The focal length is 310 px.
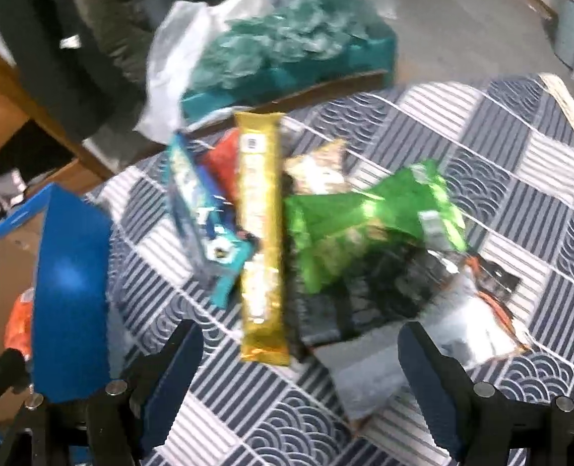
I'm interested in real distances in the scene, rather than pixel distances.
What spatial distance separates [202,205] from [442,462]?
28.5 cm

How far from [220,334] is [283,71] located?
350 millimetres

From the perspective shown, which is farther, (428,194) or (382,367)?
(428,194)

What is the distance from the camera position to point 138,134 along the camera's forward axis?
73.3 cm

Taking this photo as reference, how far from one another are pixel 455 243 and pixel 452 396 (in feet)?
0.57

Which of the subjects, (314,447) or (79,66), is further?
(79,66)

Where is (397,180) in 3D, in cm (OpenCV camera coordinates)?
(8.2, -4.0, 22.1)

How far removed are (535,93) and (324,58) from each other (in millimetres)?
273

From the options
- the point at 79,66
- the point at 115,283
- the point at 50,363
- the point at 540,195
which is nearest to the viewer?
the point at 50,363

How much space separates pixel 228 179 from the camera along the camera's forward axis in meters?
0.29

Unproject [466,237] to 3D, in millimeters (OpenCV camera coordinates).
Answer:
(164, 2, 251)

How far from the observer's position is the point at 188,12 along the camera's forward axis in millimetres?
379

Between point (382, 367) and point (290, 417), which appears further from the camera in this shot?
point (290, 417)

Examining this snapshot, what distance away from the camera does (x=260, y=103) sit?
445 mm

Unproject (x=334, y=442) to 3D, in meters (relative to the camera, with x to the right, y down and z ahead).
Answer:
(0.036, 0.166, 0.205)

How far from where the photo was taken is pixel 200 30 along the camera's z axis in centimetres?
40.1

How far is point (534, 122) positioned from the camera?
250mm

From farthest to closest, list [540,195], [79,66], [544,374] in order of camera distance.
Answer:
[79,66]
[540,195]
[544,374]

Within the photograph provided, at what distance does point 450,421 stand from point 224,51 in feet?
1.34

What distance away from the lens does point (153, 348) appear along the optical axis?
10.74 inches

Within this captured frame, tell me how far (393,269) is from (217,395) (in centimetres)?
19.1

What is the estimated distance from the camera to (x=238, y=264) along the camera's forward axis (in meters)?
0.24

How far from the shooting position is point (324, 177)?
258mm
